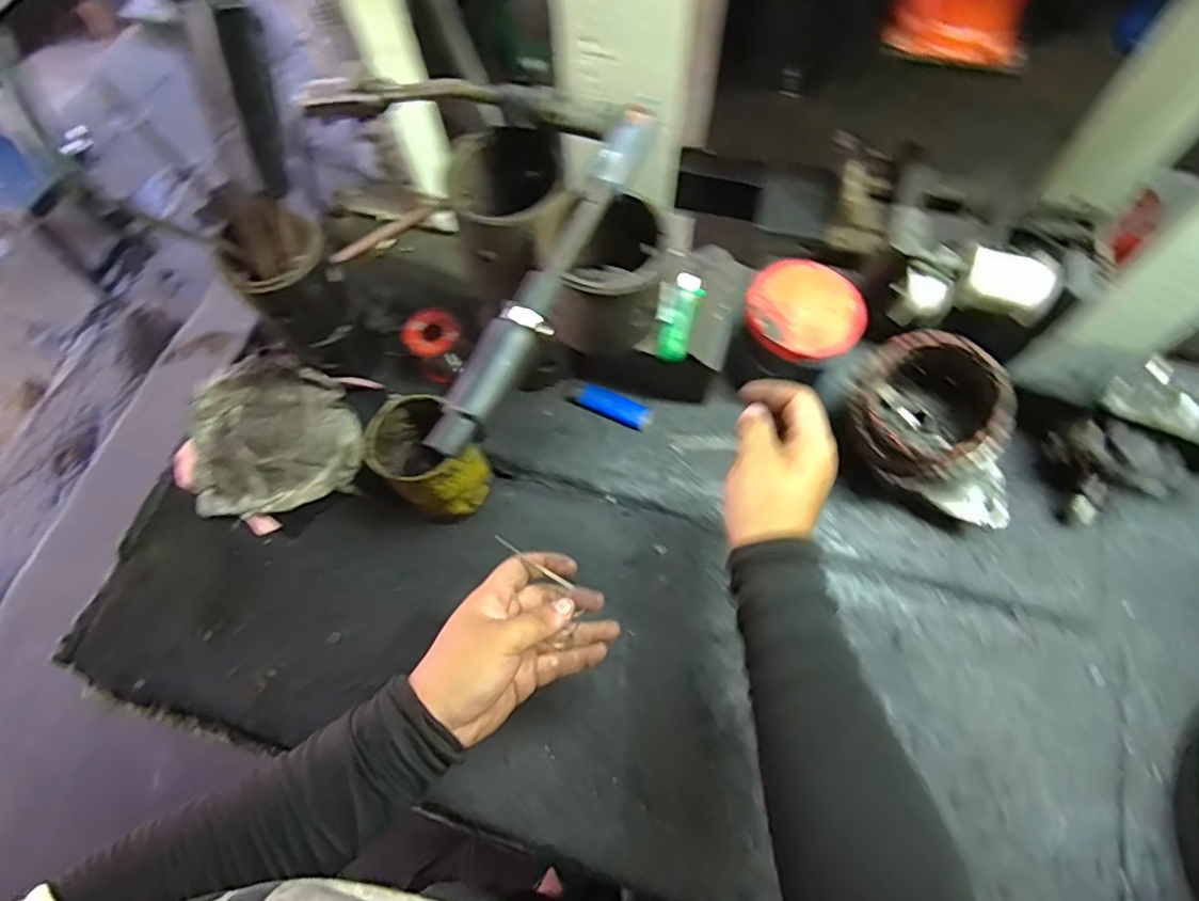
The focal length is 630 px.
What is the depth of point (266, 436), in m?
0.59
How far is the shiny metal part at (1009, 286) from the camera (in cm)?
53.1
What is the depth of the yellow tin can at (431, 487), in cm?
55.1
